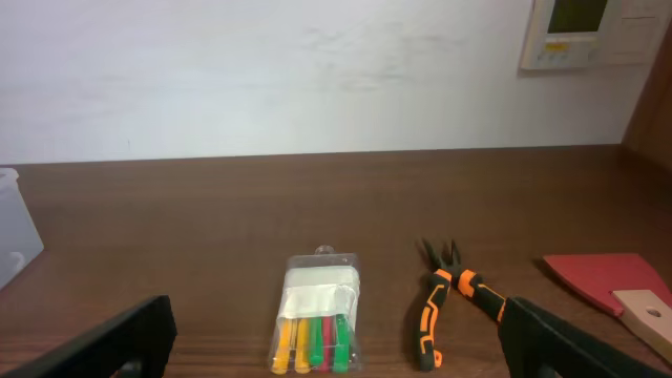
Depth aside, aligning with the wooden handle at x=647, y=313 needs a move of 261 mm right and 141 mm down.
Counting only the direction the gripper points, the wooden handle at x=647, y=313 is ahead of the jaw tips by 143 mm.
